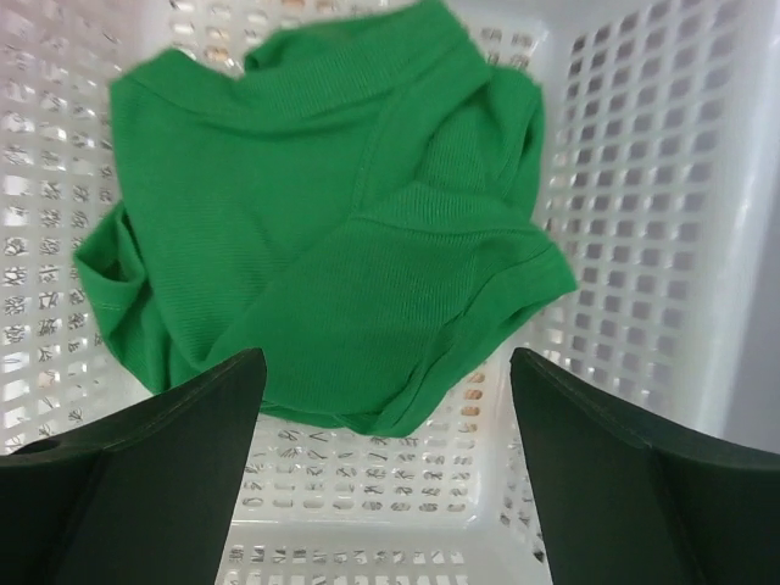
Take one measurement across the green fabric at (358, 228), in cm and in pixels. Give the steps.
True size ≈ 20.1 cm
Edges: (84, 283), (535, 193)
Apparent size = √((535 - 84)² + (283 - 193)²) = 460 px
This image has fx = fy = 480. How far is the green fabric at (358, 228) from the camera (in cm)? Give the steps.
Distance = focal length × true size / apparent size = 480 × 20.1 / 460 = 21.0 cm
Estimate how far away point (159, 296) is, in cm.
19.0
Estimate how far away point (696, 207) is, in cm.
16.9
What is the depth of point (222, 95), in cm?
19.7
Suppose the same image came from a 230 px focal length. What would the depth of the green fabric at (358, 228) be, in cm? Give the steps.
Distance = focal length × true size / apparent size = 230 × 20.1 / 460 = 10.1 cm
